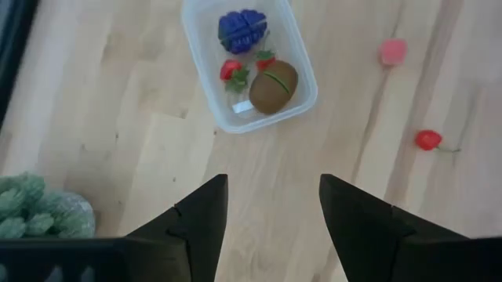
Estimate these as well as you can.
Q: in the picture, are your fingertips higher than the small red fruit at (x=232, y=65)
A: no
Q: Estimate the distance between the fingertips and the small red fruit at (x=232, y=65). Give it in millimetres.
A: approximately 237 mm
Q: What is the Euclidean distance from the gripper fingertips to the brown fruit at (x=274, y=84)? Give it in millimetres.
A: approximately 201 mm
